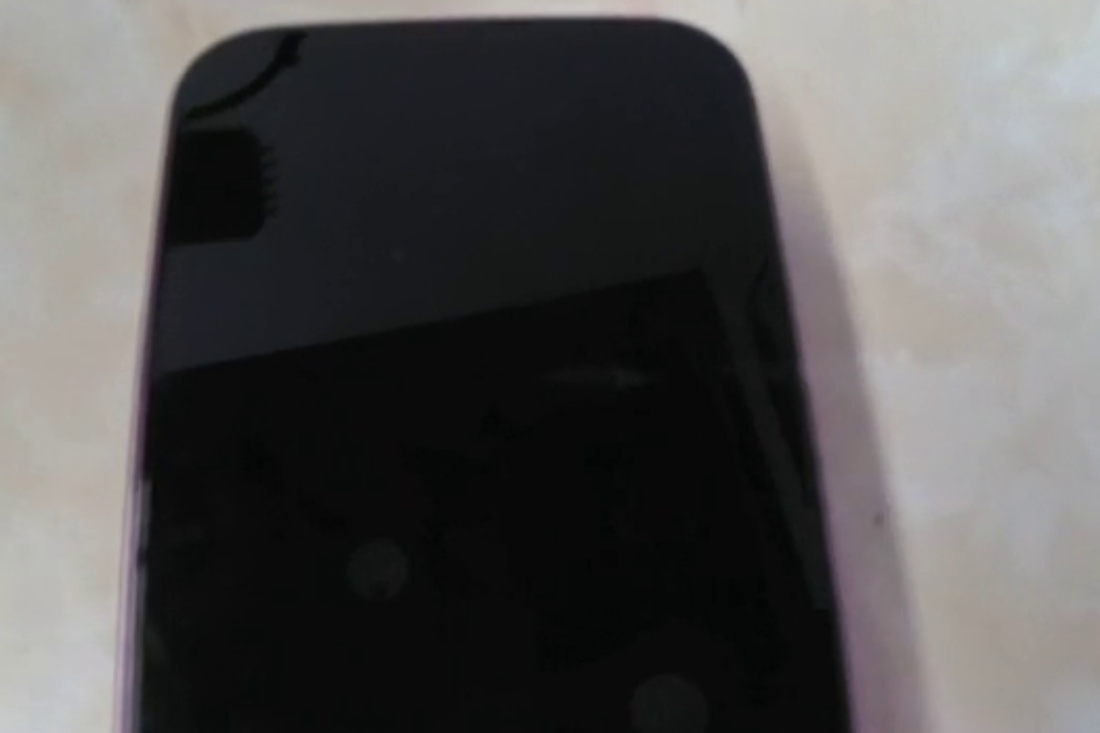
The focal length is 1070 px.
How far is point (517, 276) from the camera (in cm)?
11.0
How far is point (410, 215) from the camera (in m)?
0.11
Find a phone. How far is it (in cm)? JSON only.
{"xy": [488, 673], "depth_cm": 9.6}
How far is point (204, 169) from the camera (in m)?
0.12
